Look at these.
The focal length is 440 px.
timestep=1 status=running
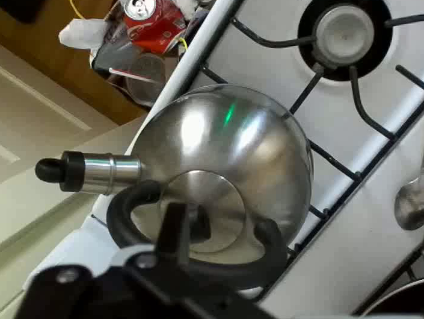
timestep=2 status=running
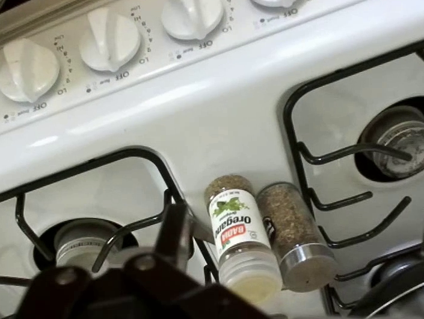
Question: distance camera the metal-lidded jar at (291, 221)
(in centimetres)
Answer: 35

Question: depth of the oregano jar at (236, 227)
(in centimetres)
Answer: 33

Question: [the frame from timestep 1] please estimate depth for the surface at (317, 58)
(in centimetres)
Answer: 49

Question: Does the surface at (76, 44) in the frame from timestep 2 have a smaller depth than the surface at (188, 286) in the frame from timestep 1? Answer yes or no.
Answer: No

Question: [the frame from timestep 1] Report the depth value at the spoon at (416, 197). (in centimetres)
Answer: 49

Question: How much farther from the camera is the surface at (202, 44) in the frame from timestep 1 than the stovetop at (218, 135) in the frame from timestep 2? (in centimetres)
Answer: 14

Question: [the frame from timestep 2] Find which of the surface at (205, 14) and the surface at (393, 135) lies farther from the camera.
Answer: surface at (393, 135)

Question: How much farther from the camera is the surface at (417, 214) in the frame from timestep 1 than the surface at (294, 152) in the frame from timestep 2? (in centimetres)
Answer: 11

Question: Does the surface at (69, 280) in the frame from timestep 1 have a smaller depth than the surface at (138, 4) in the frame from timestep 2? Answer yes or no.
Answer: Yes

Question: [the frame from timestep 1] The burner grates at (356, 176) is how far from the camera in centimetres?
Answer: 51

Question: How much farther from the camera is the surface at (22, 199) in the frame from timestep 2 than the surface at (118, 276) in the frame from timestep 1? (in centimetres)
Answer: 26

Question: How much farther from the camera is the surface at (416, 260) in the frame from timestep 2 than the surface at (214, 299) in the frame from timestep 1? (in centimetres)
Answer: 44

